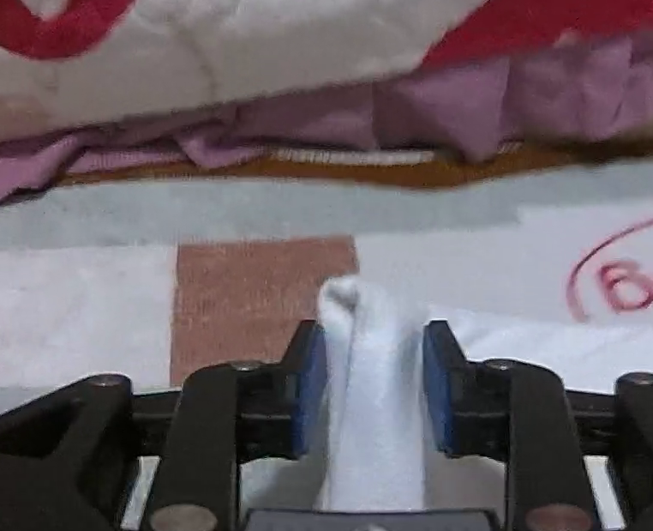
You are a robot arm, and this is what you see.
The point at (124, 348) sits 213 mm from the camera.
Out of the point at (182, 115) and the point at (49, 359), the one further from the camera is the point at (182, 115).
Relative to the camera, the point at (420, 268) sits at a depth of 244 mm.
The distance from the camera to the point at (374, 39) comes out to 249 mm.
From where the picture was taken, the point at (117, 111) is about 262 mm away.
